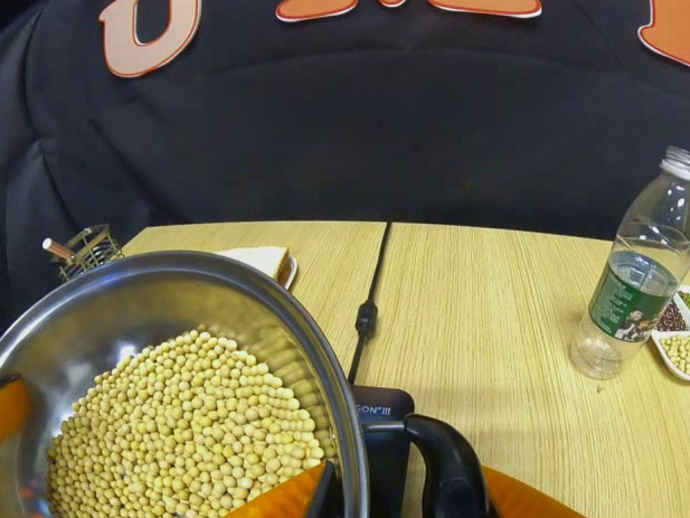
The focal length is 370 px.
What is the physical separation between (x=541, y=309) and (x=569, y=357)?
3.27 inches

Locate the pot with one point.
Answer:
(123, 307)

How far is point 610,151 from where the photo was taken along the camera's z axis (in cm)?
44.3

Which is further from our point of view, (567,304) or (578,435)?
(567,304)

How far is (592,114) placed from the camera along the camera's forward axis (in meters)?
0.418

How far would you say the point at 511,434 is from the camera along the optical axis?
230 millimetres

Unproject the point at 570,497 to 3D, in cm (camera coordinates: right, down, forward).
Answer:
(16.3, 19.4, 16.7)

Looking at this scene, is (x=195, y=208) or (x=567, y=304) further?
(x=195, y=208)

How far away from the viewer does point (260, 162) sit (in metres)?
0.584

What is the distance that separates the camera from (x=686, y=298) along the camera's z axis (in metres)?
0.312

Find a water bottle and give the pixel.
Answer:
(643, 271)

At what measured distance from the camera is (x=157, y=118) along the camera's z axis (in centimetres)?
54.6

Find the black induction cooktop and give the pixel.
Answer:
[380,441]

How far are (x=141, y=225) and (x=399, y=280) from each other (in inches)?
24.69

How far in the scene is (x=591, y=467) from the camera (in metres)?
0.185

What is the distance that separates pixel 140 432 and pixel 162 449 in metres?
0.024

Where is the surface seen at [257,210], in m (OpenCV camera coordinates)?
(-0.164, -0.105, 0.657)

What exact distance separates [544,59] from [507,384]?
500 millimetres

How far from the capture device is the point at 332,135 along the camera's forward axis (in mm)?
537

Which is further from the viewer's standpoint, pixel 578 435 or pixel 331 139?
pixel 331 139

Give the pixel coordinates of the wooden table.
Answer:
(526, 405)
